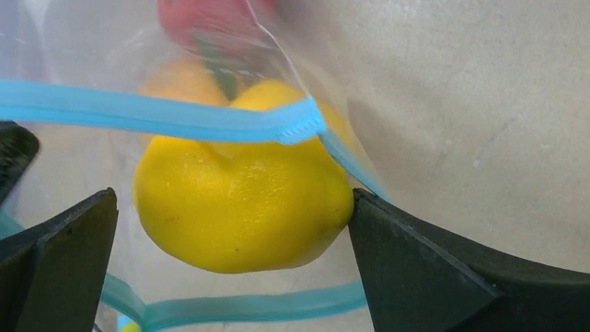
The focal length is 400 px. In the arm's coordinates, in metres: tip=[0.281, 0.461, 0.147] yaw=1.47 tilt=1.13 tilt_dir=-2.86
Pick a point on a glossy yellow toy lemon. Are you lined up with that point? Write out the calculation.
Glossy yellow toy lemon: at (244, 186)
Going straight down, the gripper lands at: (231, 207)
Gap right in the picture ≈ 0.021 m
Gap up in the picture ≈ 0.006 m
Picture right, in the arm's axes = (cos(yaw), sin(yaw)) = (cos(1.47), sin(1.47)) = (0.101, 0.995)
Picture up, in the arm's axes = (-sin(yaw), cos(yaw)) = (-0.995, 0.101)
Move = gap right * picture right + gap up * picture up = 0.021 * (0.101, 0.995) + 0.006 * (-0.995, 0.101) = (-0.004, 0.022) m
Goal = tip + move = (0.281, 0.461) + (-0.004, 0.022) = (0.277, 0.483) m
Length of the move = sqrt((-0.004)^2 + 0.022^2) = 0.022 m
Lined up (within 0.02 m)? 0.022 >= 0.02, so no
